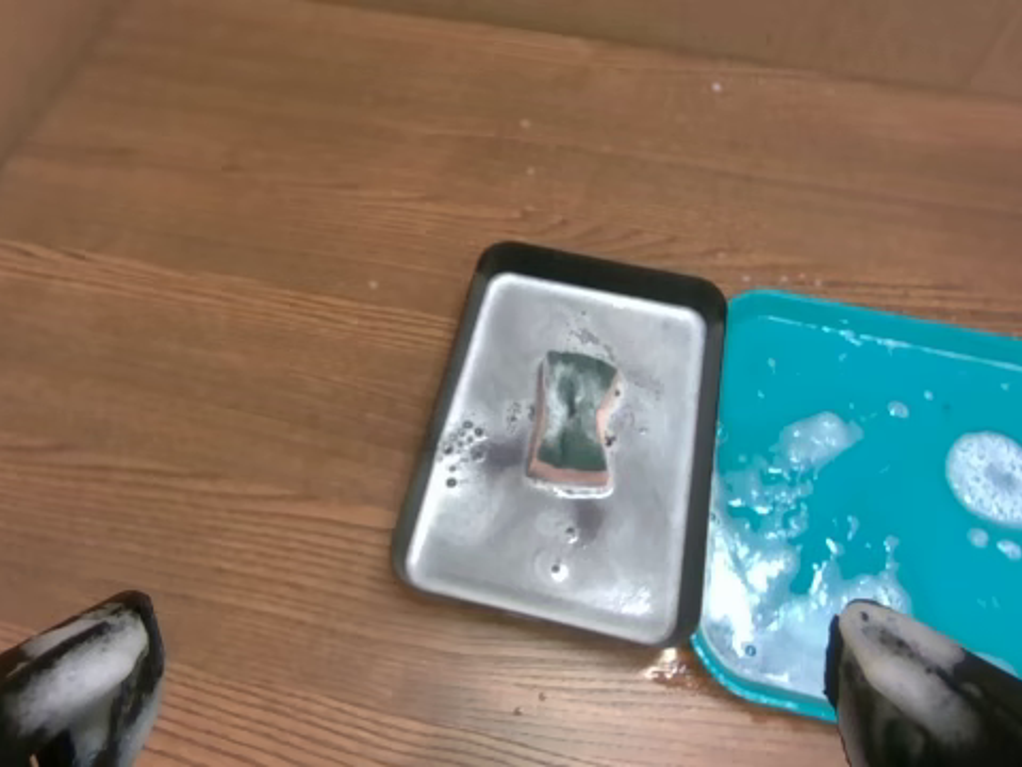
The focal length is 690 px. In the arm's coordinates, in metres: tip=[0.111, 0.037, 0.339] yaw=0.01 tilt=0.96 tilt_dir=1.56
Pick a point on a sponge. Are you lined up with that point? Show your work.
Sponge: at (582, 384)
Going straight down, the gripper lands at: (468, 735)
Error right in the picture ≈ 0.071 m
Error up in the picture ≈ 0.217 m
Picture right, in the arm's axes = (cos(yaw), sin(yaw)) = (cos(0.01), sin(0.01)) = (1.000, 0.010)
Picture up, in the arm's axes = (-sin(yaw), cos(yaw)) = (-0.010, 1.000)
Move = error right * picture right + error up * picture up = 0.071 * (1.000, 0.010) + 0.217 * (-0.010, 1.000) = (0.069, 0.218) m
Goal = tip + move = (0.111, 0.037) + (0.069, 0.218) = (0.180, 0.255) m
Distance to move = sqrt(0.069^2 + 0.218^2) = 0.229 m
Lined up (within 0.02 m)? 0.229 >= 0.02, so no
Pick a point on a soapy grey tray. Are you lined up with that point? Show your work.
Soapy grey tray: at (586, 561)
Going straight down, the gripper lands at: (468, 735)
Error right in the picture ≈ 0.072 m
Error up in the picture ≈ 0.100 m
Picture right, in the arm's axes = (cos(yaw), sin(yaw)) = (cos(0.01), sin(0.01)) = (1.000, 0.010)
Picture up, in the arm's axes = (-sin(yaw), cos(yaw)) = (-0.010, 1.000)
Move = error right * picture right + error up * picture up = 0.072 * (1.000, 0.010) + 0.100 * (-0.010, 1.000) = (0.071, 0.101) m
Goal = tip + move = (0.111, 0.037) + (0.071, 0.101) = (0.182, 0.138) m
Distance to move = sqrt(0.071^2 + 0.101^2) = 0.123 m
Lined up (within 0.02 m)? 0.123 >= 0.02, so no
